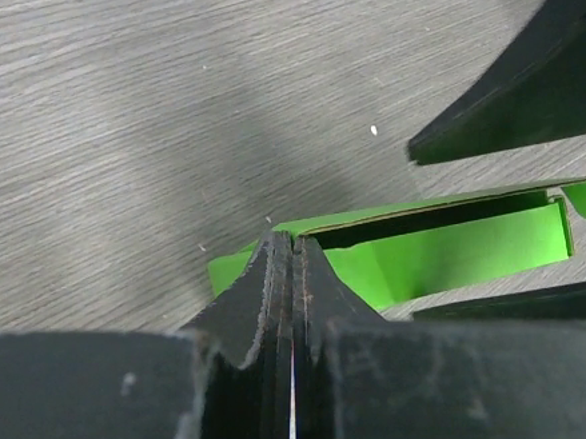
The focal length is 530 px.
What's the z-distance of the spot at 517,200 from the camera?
roughly 21 cm

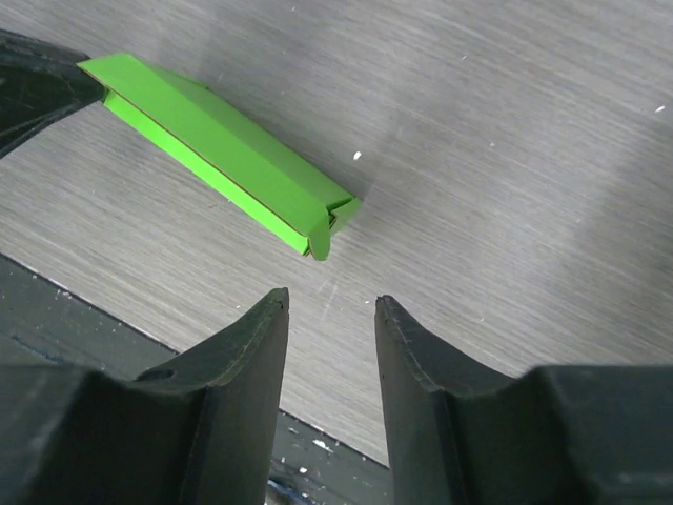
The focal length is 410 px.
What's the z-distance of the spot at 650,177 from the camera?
roughly 24 cm

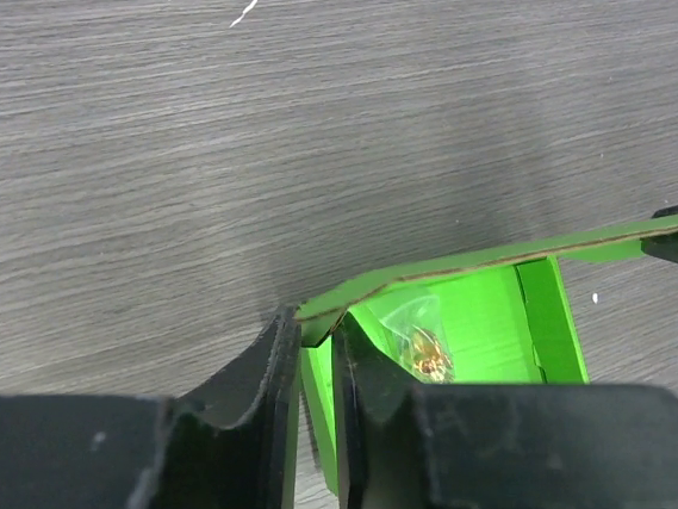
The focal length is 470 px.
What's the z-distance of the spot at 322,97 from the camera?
roughly 23 cm

